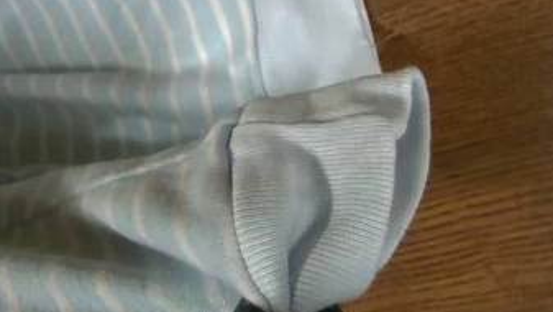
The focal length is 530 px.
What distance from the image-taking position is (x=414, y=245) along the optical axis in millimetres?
175

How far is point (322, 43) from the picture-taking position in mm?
155

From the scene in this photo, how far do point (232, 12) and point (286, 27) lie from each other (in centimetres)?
1.8

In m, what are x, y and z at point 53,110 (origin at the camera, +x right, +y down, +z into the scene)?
(-0.076, -0.016, 0.184)

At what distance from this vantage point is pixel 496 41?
0.150 metres

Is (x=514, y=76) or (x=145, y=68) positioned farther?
(x=145, y=68)

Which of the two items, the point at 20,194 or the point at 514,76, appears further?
the point at 20,194

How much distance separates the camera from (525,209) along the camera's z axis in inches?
6.39

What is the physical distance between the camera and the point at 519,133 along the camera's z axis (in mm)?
156

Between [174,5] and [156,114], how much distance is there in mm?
35

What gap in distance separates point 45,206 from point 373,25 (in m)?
0.126

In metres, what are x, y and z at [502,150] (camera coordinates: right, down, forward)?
(0.069, -0.002, 0.159)

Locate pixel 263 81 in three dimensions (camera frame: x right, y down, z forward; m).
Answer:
(-0.004, -0.023, 0.160)

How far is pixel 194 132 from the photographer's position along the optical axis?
17.2 cm

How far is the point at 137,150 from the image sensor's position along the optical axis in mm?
179

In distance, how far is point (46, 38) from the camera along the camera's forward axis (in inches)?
7.06

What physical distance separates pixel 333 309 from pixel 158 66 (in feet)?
0.370

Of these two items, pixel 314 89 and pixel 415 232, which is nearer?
pixel 314 89

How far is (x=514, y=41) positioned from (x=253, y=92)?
0.078m

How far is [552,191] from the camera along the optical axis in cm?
15.8

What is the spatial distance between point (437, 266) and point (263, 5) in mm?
101
